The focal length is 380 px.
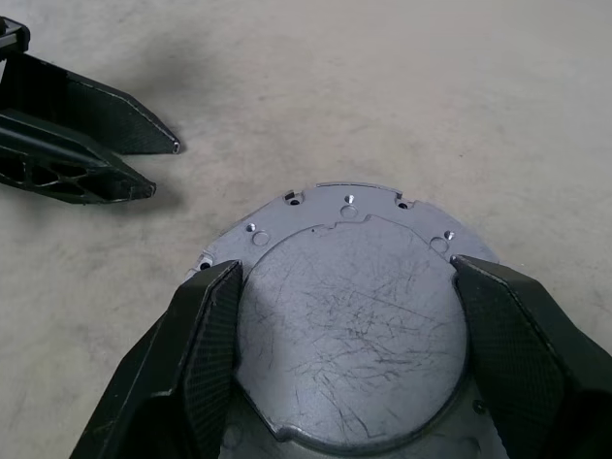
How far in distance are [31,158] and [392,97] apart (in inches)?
6.39

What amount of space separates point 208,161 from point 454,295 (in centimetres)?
12.5

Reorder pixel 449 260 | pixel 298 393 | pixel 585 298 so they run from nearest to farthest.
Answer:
pixel 298 393 → pixel 449 260 → pixel 585 298

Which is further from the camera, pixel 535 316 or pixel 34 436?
pixel 34 436

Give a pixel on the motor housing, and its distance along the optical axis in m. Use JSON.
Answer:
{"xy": [350, 322], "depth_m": 0.091}

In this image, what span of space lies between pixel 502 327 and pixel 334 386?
36mm

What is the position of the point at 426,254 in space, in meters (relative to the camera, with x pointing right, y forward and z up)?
(0.032, 0.102, -0.007)

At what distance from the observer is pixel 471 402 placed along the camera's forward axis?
8.3cm

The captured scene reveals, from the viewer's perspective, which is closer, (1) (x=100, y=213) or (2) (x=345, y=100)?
(1) (x=100, y=213)

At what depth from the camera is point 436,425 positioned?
0.080 metres

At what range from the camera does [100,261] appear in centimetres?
14.7

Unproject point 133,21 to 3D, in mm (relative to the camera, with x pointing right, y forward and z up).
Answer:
(-115, 249, 138)

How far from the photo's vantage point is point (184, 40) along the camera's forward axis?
0.771 feet

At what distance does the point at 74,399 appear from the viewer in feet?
0.386

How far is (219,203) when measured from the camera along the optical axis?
6.37 inches

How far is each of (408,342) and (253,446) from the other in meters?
0.041

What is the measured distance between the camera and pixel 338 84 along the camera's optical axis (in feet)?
0.681

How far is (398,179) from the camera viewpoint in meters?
0.168
